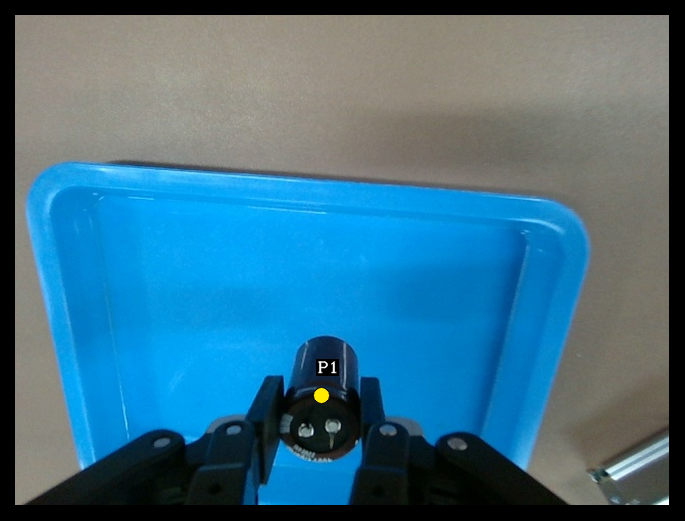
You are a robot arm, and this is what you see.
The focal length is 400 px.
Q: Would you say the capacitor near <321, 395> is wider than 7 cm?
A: No
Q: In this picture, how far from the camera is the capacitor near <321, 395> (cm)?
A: 13.8 cm
